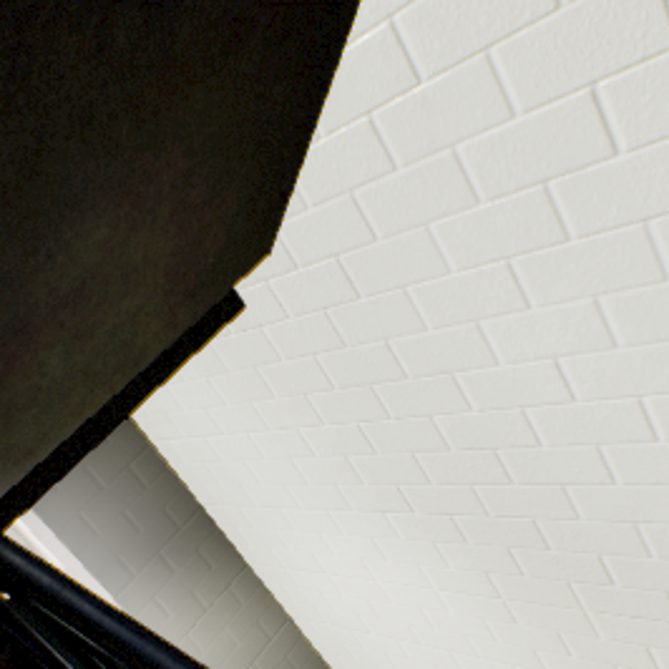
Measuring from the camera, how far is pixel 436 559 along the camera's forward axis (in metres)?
3.50

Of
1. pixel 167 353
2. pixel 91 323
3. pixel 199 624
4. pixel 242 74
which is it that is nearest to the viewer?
pixel 242 74

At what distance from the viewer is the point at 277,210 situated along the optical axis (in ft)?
8.82

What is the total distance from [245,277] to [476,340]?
83cm

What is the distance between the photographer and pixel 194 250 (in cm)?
228

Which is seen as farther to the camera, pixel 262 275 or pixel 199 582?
pixel 199 582

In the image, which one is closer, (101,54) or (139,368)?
(101,54)

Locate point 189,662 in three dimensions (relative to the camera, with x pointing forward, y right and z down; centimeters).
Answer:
(95, -18, 42)

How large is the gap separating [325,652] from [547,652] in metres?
2.04

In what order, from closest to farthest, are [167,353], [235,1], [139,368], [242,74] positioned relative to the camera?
[235,1] → [242,74] → [139,368] → [167,353]

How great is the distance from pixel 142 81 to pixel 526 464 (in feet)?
5.98

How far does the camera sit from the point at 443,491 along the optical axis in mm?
3164

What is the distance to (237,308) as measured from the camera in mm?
3193

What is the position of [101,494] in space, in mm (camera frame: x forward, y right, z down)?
(4343, -1300, 896)

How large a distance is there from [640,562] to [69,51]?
2.35m

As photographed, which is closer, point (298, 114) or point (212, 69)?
point (212, 69)

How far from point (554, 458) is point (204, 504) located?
2.59m

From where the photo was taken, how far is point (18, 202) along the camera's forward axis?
4.66ft

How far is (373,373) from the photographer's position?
9.83ft

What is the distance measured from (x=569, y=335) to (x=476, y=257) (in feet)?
1.12

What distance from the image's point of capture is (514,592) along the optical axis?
3284mm

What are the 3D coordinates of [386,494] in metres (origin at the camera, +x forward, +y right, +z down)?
(3.43, 0.22, 0.70)

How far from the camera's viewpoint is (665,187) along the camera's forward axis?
1.97 m
